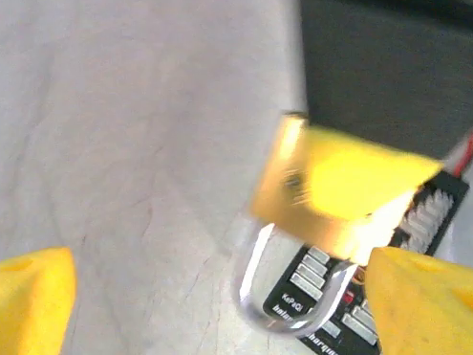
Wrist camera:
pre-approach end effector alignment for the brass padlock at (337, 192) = right 3.4 centimetres / up 0.7 centimetres
